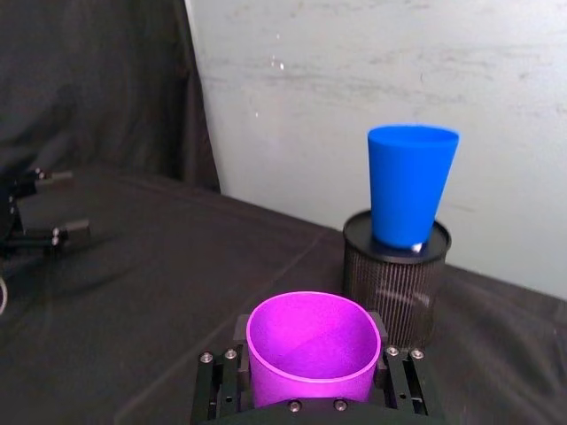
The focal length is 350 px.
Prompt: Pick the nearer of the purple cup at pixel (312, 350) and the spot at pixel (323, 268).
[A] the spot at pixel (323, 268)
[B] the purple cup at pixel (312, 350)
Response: [B]

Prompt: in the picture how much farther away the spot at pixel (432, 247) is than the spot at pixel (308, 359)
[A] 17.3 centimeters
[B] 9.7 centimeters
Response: [B]

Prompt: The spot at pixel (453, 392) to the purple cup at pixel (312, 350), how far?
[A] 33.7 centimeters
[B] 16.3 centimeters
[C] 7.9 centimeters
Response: [B]

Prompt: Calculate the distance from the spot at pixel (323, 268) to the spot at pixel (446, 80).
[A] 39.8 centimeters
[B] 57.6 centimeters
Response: [A]

